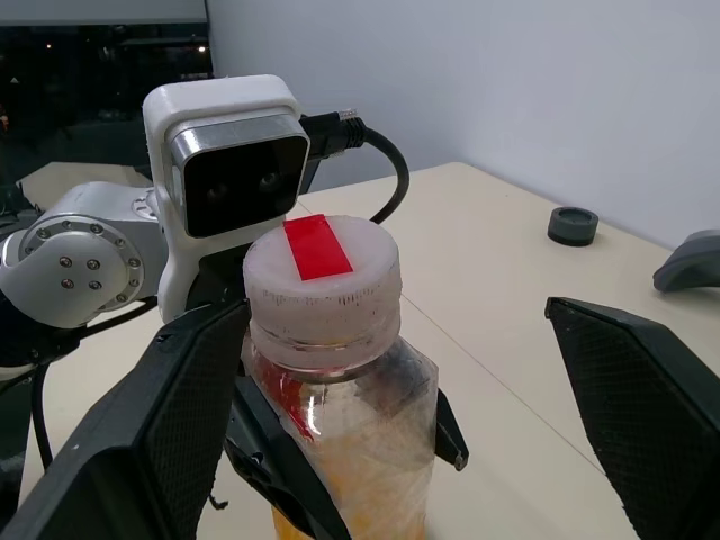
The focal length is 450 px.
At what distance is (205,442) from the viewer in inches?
2.93

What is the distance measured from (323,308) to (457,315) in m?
0.396

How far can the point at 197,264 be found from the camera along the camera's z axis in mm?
170

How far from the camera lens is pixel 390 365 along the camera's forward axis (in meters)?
0.122

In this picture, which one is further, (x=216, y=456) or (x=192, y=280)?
(x=192, y=280)

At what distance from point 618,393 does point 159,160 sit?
13.5 cm

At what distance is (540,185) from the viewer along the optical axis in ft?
2.480

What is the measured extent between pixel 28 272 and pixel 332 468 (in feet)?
0.590

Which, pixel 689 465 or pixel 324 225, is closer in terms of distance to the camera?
pixel 689 465

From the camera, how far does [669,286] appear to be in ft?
1.562

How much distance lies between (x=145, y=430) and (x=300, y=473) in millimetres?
70

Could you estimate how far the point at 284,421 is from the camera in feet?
0.400

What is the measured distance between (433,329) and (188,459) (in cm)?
41.0

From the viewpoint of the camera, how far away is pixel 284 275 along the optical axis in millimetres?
109

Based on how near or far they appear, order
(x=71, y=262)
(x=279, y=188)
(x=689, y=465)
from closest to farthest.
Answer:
1. (x=689, y=465)
2. (x=279, y=188)
3. (x=71, y=262)

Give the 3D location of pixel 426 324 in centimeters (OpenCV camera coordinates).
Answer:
(7.6, 5.6, 47.0)

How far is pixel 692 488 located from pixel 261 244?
10.1 centimetres

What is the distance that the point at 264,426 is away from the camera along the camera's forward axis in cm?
12.4

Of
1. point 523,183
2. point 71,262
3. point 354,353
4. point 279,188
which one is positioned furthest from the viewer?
point 523,183

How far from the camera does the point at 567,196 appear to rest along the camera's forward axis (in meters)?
0.715

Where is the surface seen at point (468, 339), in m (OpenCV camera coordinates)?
(0.114, 0.068, 0.447)

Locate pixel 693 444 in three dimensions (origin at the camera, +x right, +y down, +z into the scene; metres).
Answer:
(0.046, 0.024, 0.060)

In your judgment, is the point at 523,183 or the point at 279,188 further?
the point at 523,183
